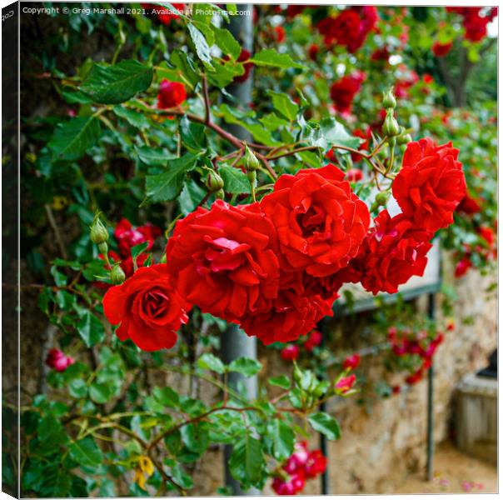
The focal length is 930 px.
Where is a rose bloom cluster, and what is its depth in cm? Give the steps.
Location: (291, 252)
Opposite edges: (108, 317), (463, 189)
Apparent size = √((463 - 108)² + (317 - 189)²) = 377 px
True size ≈ 27.2 cm
Depth = focal length × true size / apparent size = 930 × 27.2 / 377 = 67.1 cm
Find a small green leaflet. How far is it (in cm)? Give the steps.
Location: (117, 82)
Opposite edges: (81, 89), (152, 73)
Apparent size = √((152 - 81)² + (89 - 73)²) = 73 px
True size ≈ 6.3 cm
Depth = focal length × true size / apparent size = 930 × 6.3 / 73 = 80.3 cm
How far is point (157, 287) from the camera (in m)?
0.69
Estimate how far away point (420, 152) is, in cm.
72.4
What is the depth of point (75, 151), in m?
0.91
